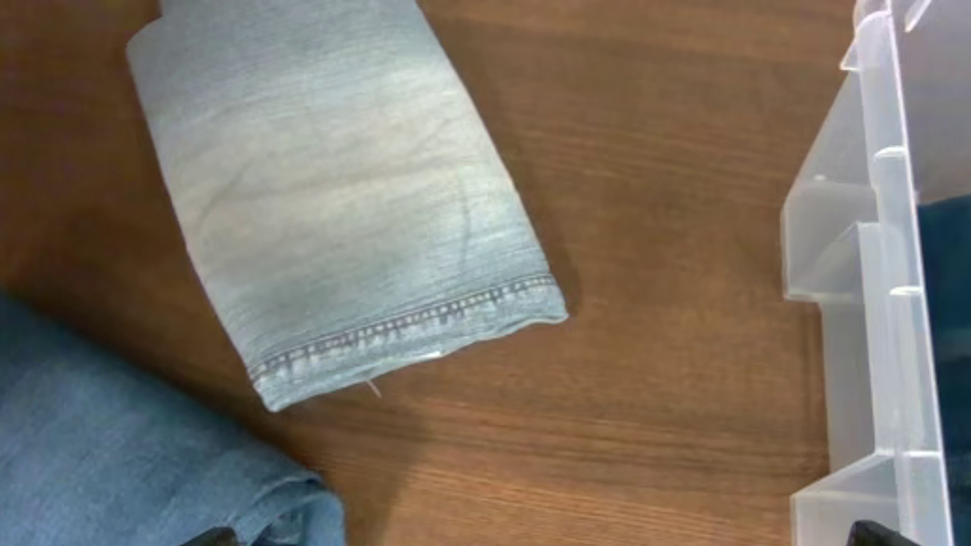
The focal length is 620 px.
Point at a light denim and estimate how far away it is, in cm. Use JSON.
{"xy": [365, 252], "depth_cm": 29.4}
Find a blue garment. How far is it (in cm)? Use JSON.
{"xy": [97, 469], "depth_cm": 24.7}
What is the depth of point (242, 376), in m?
0.319
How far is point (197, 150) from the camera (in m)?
0.300
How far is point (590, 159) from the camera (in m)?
0.360
